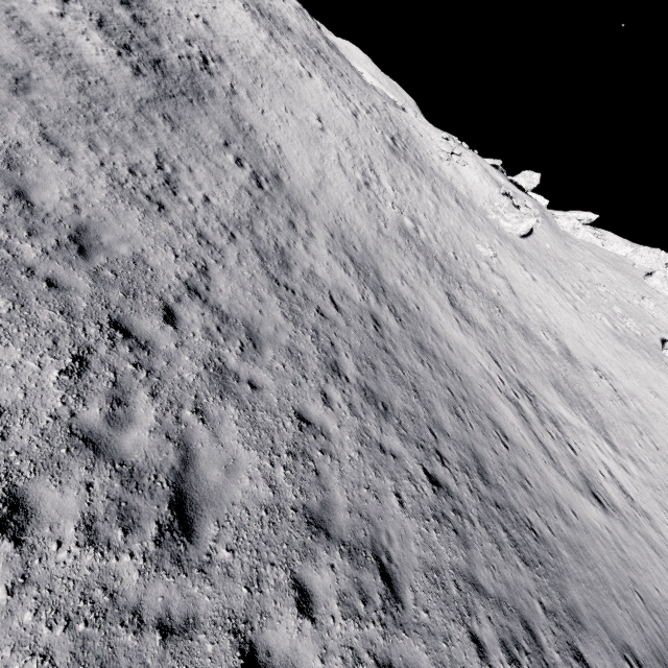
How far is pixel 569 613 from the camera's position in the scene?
8781 mm

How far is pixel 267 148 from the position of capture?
15883 mm

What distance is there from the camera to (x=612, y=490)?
15.7 meters

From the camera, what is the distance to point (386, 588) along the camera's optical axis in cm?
625

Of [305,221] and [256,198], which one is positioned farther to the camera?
[305,221]

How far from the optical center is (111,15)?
13500mm

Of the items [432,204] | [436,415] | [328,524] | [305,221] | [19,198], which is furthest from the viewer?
[432,204]

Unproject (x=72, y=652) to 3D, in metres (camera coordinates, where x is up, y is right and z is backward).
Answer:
(-3.47, -2.85, -3.64)

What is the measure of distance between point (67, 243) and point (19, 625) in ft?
20.6

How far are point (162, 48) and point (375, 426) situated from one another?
18.2 metres

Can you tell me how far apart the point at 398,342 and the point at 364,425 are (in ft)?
15.9

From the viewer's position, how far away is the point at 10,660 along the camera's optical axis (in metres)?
3.38

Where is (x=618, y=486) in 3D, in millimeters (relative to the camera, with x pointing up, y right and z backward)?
(-7404, 13771, -16172)

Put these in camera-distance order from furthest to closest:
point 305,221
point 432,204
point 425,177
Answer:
point 425,177, point 432,204, point 305,221

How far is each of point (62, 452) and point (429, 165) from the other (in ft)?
121

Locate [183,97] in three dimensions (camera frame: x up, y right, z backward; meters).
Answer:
(9.60, -6.12, -13.56)

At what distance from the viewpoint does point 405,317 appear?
14.7m

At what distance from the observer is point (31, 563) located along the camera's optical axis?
387 centimetres

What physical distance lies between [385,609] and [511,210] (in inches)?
1661

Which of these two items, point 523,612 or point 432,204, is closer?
point 523,612

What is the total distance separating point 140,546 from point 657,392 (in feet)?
114

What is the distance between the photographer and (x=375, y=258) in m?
16.7

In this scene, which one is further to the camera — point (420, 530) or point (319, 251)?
point (319, 251)
